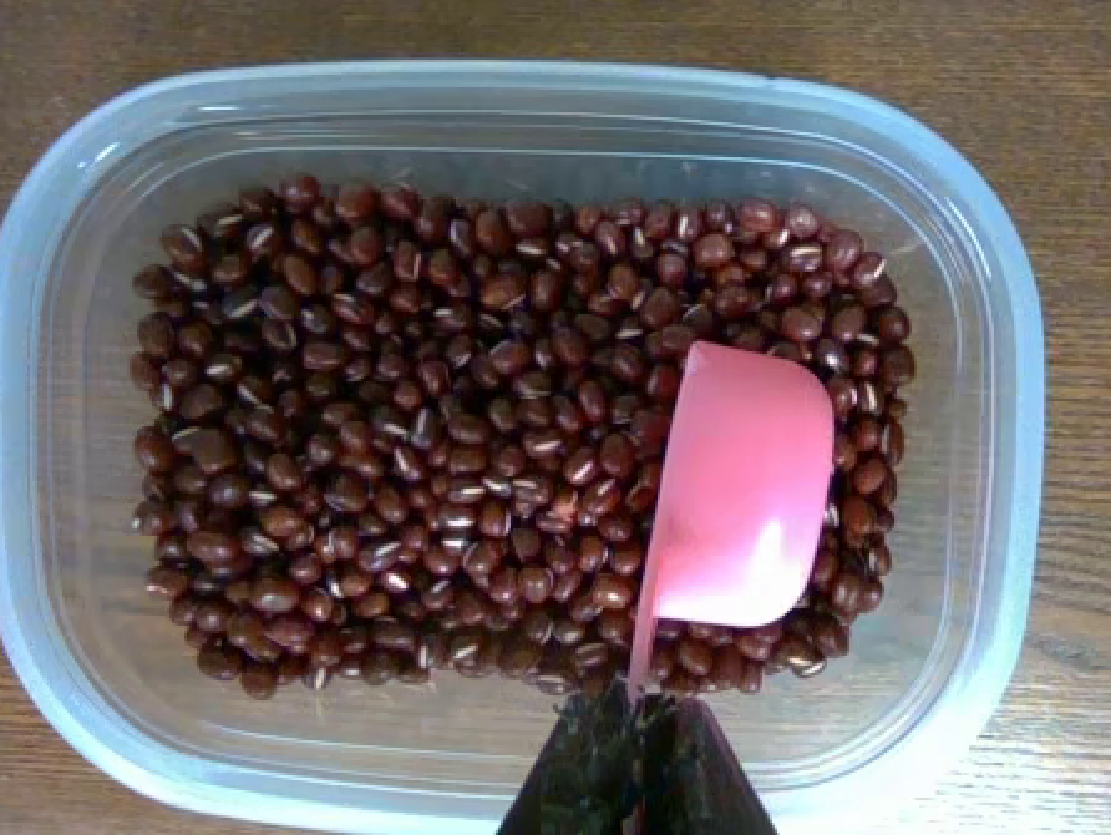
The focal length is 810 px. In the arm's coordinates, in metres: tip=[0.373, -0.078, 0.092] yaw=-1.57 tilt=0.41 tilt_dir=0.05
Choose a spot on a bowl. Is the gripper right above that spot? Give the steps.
Bowl: at (397, 761)
Going straight down, the gripper lands at: (662, 579)
Gap right in the image ~ -0.065 m
Gap up in the image ~ -0.047 m
Image right, in the arm's axes = (cos(yaw), sin(yaw)) = (cos(-1.57), sin(-1.57)) = (0.001, -1.000)
Image up, in the arm's axes = (-sin(yaw), cos(yaw)) = (1.000, 0.001)
Move = gap right * image right + gap up * image up = -0.065 * (0.001, -1.000) + (-0.047) * (1.000, 0.001) = (-0.047, 0.065) m
Target = tip + move = (0.373, -0.078) + (-0.047, 0.065) = (0.326, -0.013) m
Distance to move = sqrt((-0.047)**2 + 0.065**2) = 0.080 m
Lined up (within 0.02 m)? 0.080 >= 0.02, so no
